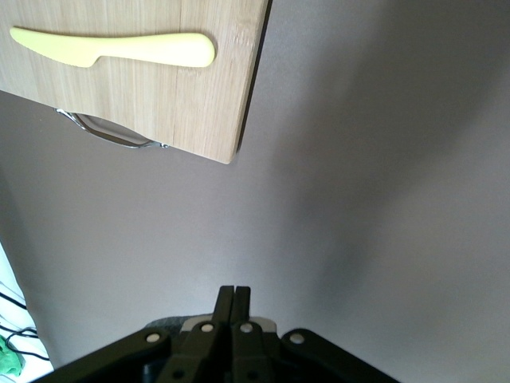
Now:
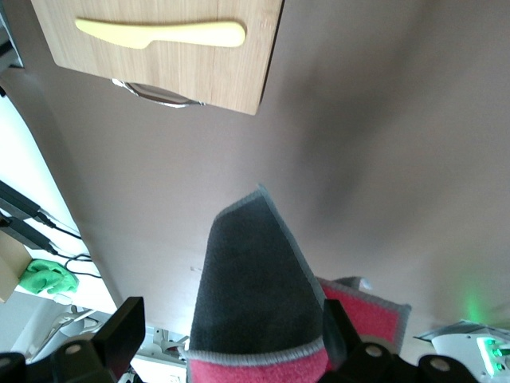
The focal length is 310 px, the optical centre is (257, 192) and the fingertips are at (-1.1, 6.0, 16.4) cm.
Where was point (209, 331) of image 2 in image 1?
out of view
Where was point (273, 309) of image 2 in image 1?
out of view
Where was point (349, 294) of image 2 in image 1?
out of view
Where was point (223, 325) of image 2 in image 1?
out of view
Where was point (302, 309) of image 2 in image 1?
out of view
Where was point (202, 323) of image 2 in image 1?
out of view
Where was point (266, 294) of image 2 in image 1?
out of view
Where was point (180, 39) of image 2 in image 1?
[133, 55]
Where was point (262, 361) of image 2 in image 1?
out of view
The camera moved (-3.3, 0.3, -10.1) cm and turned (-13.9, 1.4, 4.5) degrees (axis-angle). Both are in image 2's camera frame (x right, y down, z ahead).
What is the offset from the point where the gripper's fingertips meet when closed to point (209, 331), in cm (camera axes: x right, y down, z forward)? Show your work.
Match in image 1: out of view, so can't triangulate
Estimated depth ≈ 20.7 cm
Right of the camera = (x − centre x) × depth / focal length = (209 − 257) × 20.7 / 310 = -3.2 cm
Down from the camera = (y − centre y) × depth / focal length = (331 − 192) × 20.7 / 310 = 9.3 cm
Offset = (right, down, depth) − fingertips = (-3.2, 9.3, 20.7) − (-1.1, 6.0, 16.4) = (-2.1, 3.3, 4.3) cm
Between the fingers? no
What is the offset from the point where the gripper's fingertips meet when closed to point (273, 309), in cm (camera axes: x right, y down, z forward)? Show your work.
Match in image 1: out of view, so can't triangulate
Estimated depth ≈ 21.1 cm
Right of the camera = (x − centre x) × depth / focal length = (273 − 257) × 21.1 / 310 = 1.1 cm
Down from the camera = (y − centre y) × depth / focal length = (309 − 192) × 21.1 / 310 = 8.0 cm
Offset = (right, down, depth) − fingertips = (1.1, 8.0, 21.1) − (-1.1, 6.0, 16.4) = (2.2, 2.0, 4.7) cm
Between the fingers? no
